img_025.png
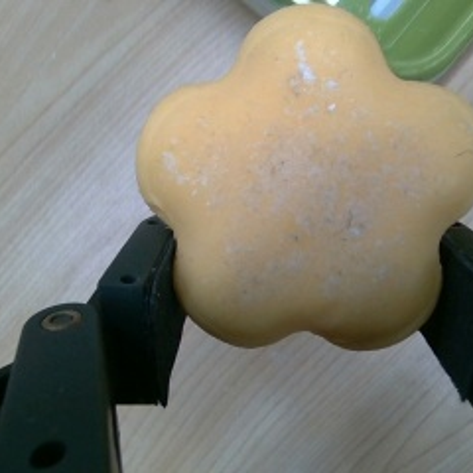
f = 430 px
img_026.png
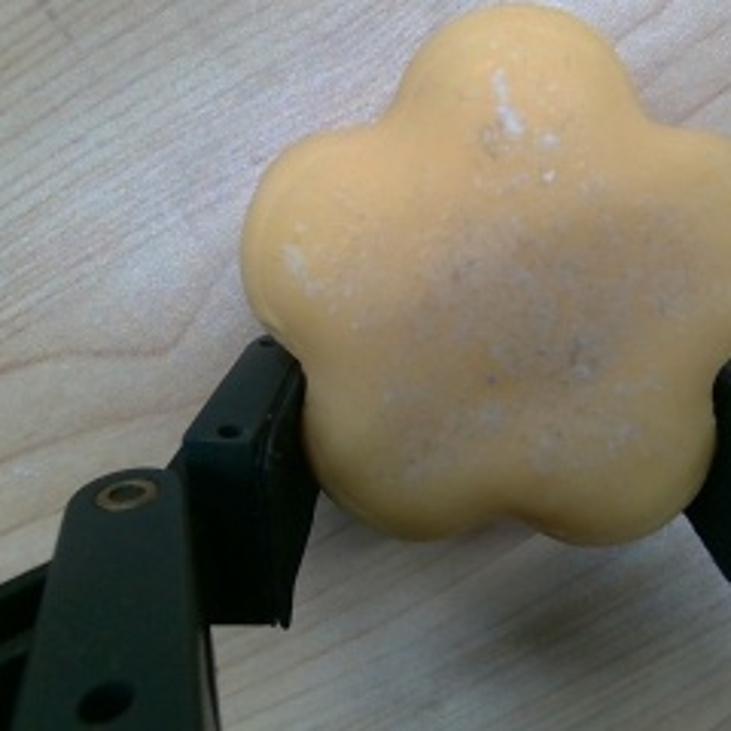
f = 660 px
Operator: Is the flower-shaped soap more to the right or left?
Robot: Right.
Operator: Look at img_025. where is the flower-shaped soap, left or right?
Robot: Right.
